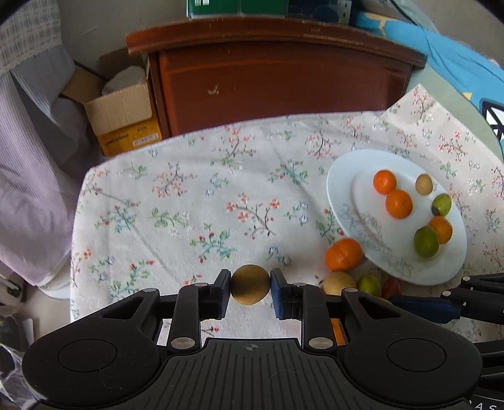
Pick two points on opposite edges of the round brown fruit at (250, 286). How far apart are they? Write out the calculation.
Physical size ≈ 2.7 cm
Opposite edges: (250, 264), (250, 305)
Size in pixels = 305 − 264 = 41 px
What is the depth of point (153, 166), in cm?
28.2
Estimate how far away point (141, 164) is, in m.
0.281
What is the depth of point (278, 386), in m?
0.044
